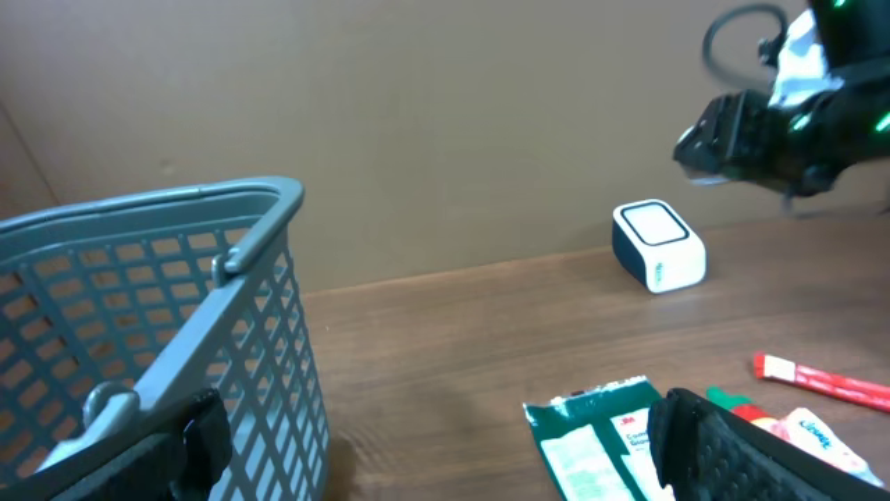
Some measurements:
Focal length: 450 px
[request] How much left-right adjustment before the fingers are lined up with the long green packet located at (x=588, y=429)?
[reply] Right: 136 millimeters
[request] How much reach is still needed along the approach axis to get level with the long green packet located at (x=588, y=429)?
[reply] 240 millimeters
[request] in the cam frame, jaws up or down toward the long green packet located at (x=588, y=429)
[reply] Down
